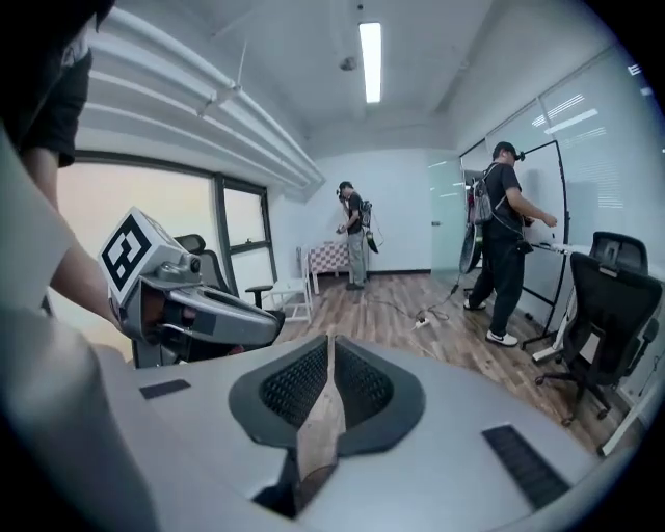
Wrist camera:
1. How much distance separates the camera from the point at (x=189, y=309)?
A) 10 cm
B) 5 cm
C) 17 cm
A
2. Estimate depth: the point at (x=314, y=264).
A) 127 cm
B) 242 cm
B
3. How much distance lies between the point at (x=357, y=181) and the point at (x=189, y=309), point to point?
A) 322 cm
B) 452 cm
A
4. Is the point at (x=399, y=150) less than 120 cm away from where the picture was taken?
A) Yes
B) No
B
